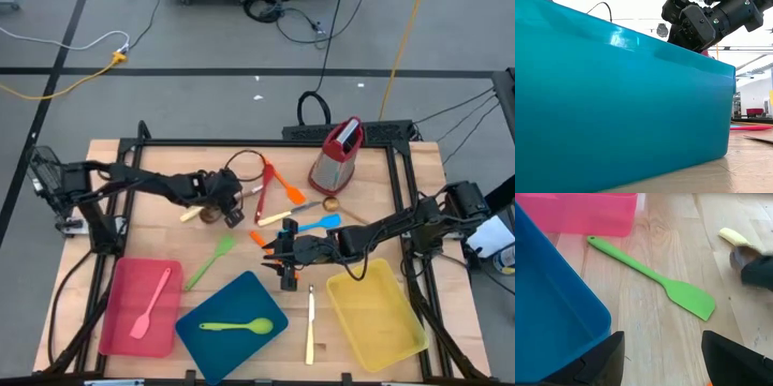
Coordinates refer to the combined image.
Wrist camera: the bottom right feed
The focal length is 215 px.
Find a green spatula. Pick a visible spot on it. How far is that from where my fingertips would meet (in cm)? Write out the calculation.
Where the fingertips would meet: at (662, 339), depth ~ 10.9 cm
Green spatula: at (654, 275), depth ~ 28.3 cm
Ahead = object depth - fingertip depth = 28.3 - 10.9 = 17.4 cm
Right of the fingertips ~ 0.6 cm
Down from the fingertips ~ -5.5 cm
Total distance = sqrt(ahead**2 + right**2 + down**2) = sqrt(17.4**2 + 0.6**2 + (-5.5)**2) = 18.3 cm
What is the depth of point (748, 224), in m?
0.385
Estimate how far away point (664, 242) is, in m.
0.334
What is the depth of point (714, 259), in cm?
31.9
